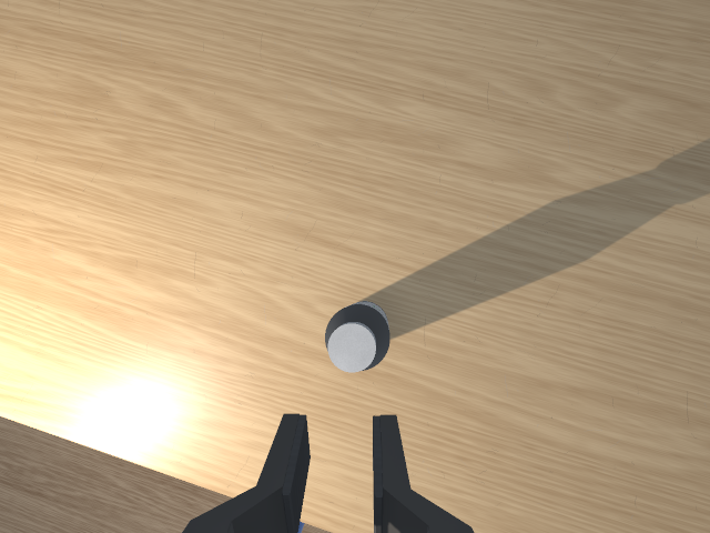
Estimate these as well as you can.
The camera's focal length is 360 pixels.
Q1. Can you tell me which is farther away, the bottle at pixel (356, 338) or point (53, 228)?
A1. Farther: point (53, 228)

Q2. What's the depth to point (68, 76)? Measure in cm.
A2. 42.4 cm from the camera.

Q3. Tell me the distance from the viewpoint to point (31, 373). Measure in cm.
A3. Approximately 40.2 cm.

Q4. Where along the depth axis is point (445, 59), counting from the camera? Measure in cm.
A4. Roughly 38.9 cm from the viewpoint.

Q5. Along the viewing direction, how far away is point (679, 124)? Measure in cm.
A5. Looks like 36.5 cm.

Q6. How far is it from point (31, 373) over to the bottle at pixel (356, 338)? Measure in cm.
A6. Looks like 41.5 cm.

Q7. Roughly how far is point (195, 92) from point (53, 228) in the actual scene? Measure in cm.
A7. Close to 22.7 cm.

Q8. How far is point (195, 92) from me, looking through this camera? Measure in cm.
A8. It's roughly 41.0 cm from the lens.

